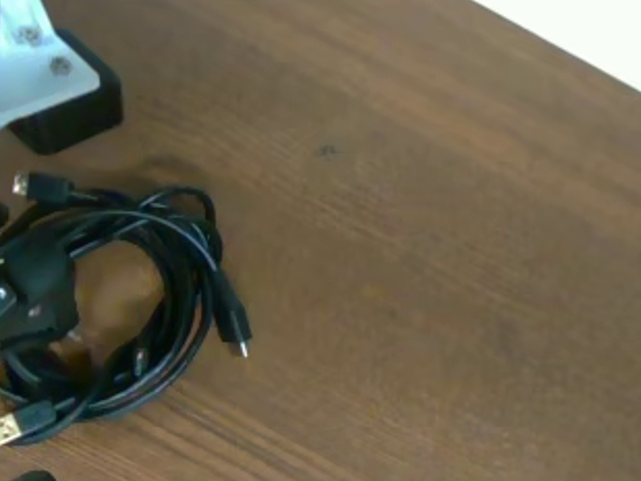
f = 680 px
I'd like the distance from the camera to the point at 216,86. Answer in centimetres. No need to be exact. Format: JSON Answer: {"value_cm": 48}
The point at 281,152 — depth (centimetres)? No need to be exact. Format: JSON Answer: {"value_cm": 47}
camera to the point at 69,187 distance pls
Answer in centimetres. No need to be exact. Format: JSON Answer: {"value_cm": 39}
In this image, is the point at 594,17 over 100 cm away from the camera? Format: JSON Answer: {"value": false}
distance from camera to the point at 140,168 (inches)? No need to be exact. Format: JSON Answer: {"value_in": 18}
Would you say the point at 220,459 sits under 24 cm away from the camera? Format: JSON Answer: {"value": false}
